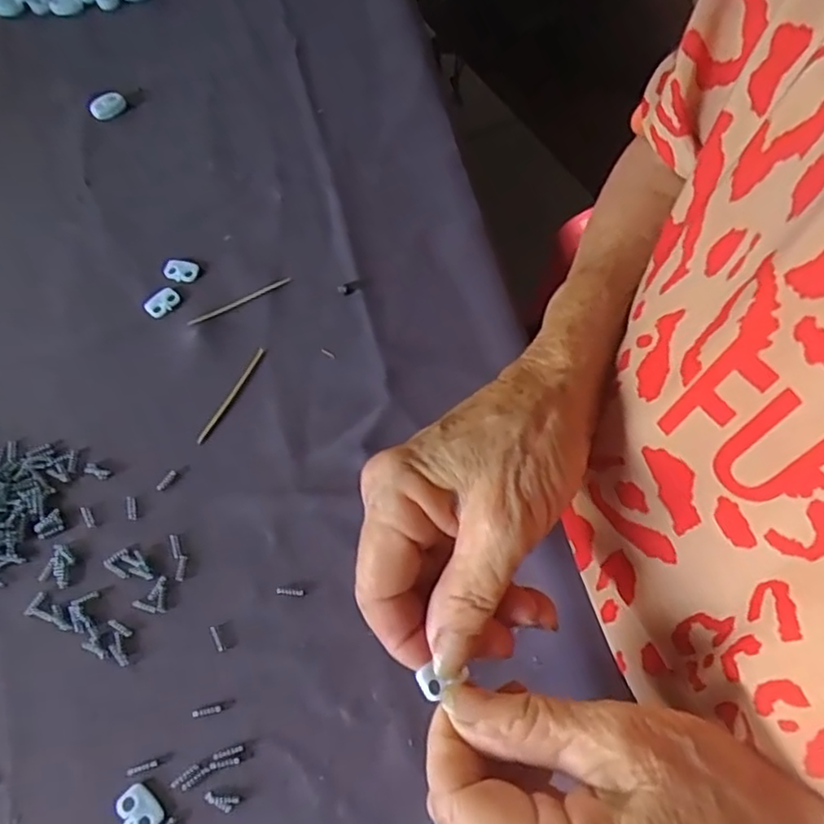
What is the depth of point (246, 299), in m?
0.36
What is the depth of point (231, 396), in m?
0.34
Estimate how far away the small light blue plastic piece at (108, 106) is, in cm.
42.9
